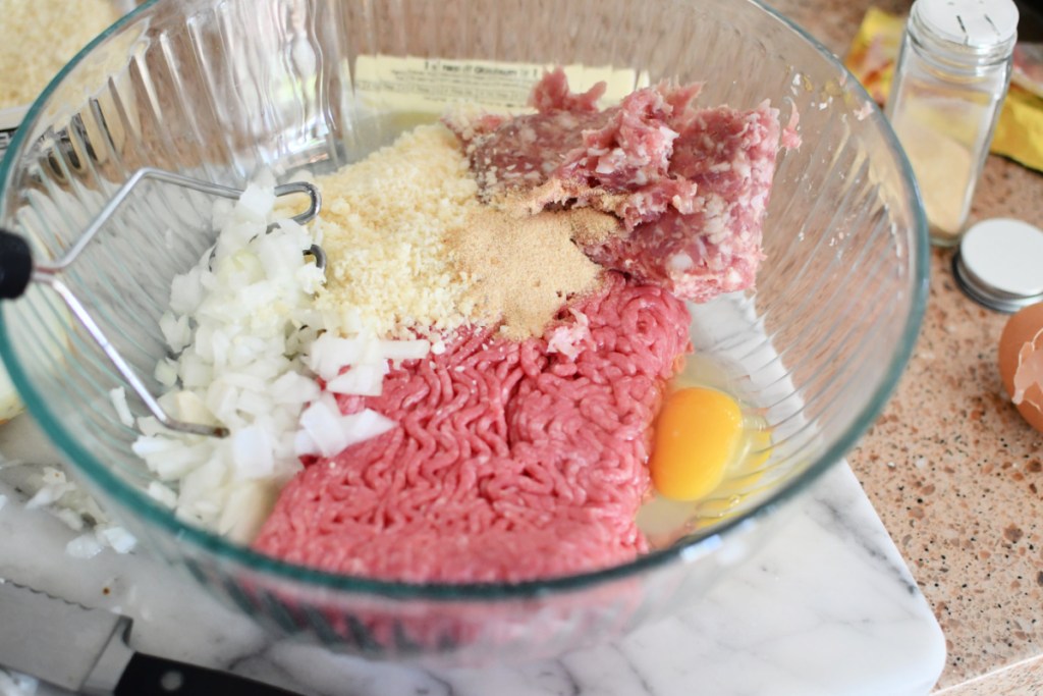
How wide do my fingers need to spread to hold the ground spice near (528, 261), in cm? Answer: It measures about 5.1 cm.
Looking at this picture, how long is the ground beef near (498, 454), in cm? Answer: around 13.1 cm
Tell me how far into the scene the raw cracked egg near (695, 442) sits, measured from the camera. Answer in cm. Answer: The camera is 43.8 cm from the raw cracked egg near (695, 442).
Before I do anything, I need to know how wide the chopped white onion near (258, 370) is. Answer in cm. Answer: Around 6.6 cm across.
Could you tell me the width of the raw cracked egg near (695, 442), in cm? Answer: Approximately 3.6 cm.
